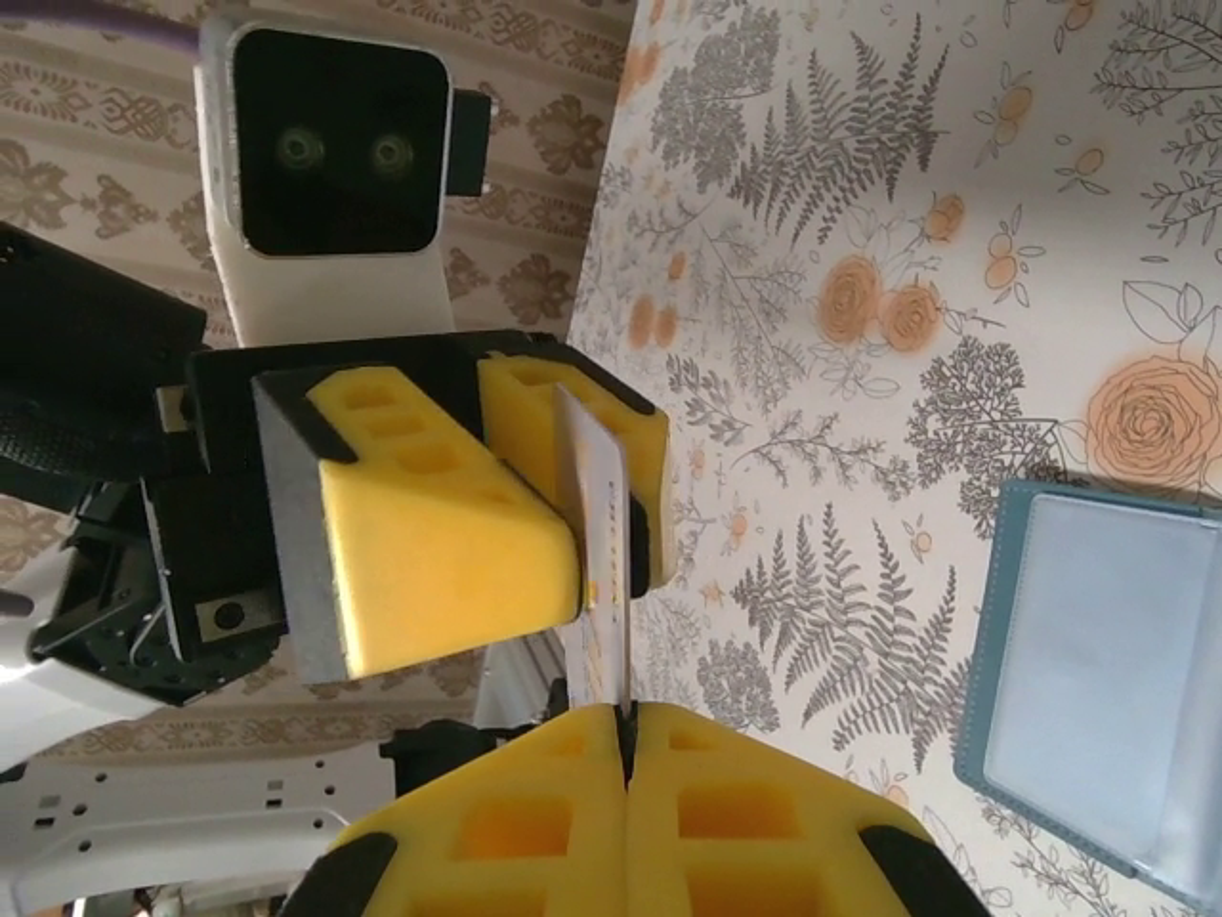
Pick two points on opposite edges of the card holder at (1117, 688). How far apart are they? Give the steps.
Actual size ≈ 10.7 cm
Opposite edges: (1088, 490), (1088, 853)
Apparent size = 853 − 490 = 363 px
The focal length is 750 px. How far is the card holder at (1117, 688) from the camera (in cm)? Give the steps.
Depth = focal length × actual size / apparent size = 750 × 10.7 / 363 = 22.1 cm
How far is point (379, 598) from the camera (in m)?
0.106
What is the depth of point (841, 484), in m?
0.330
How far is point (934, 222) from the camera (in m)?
0.294
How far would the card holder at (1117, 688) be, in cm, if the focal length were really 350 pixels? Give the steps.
Depth = focal length × actual size / apparent size = 350 × 10.7 / 363 = 10.3 cm
